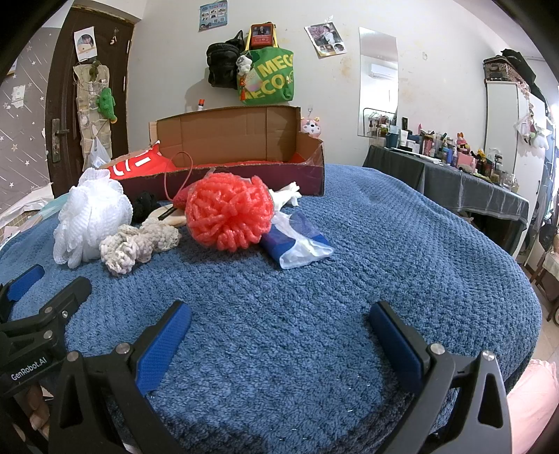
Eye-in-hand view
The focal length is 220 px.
Input: Distance of pixel 238,147 from the lens? Tell me briefly.
Output: Looks like 458 mm.
Input: What's the z-distance of pixel 164,301 from the camera? Answer in a sentence.
Output: Its depth is about 108 mm.
Input: Say the depth of pixel 162,136. Answer in a sentence.
Output: Its depth is about 422 mm.
Input: Of pixel 392,99 and pixel 113,278, which has the smaller depth? Answer in a sentence.
Output: Pixel 113,278 sits closer.
Input: camera to pixel 271,114 distance pls
Tell me briefly.
Output: 423 mm from the camera.
Input: Quick one: depth of pixel 251,187? Tell me briefly.
Output: Roughly 133 mm.
